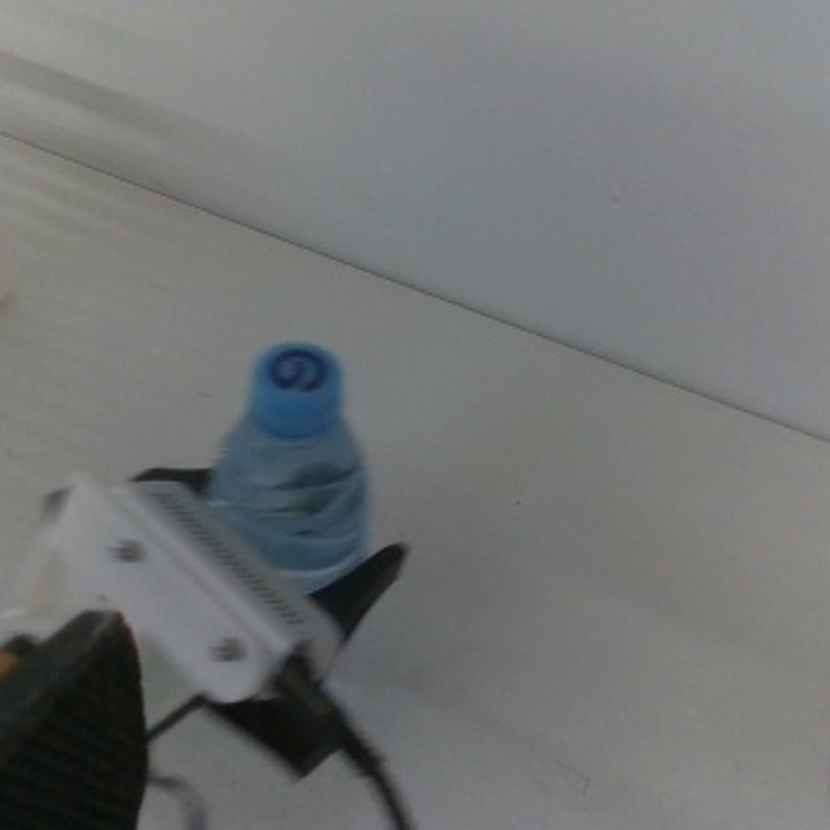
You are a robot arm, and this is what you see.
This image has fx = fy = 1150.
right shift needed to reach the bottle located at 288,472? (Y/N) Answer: N.
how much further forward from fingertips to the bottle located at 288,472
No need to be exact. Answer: Around 28 cm.
